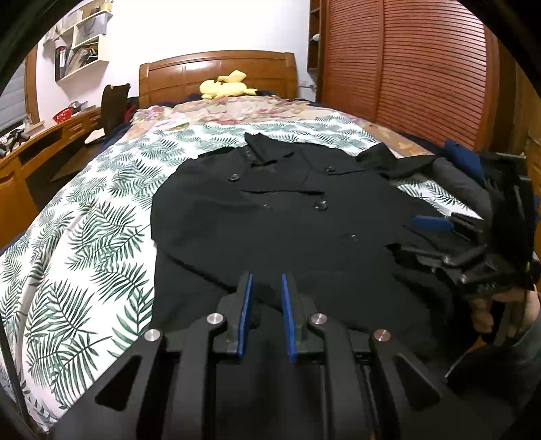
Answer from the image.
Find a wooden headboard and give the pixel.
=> (x=216, y=73)
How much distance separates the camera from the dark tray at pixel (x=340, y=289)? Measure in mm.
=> Dark tray not found
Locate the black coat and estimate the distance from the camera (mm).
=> (x=277, y=217), 305 mm
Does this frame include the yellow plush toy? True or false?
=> True
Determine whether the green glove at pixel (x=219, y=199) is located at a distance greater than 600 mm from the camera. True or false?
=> No green glove in view
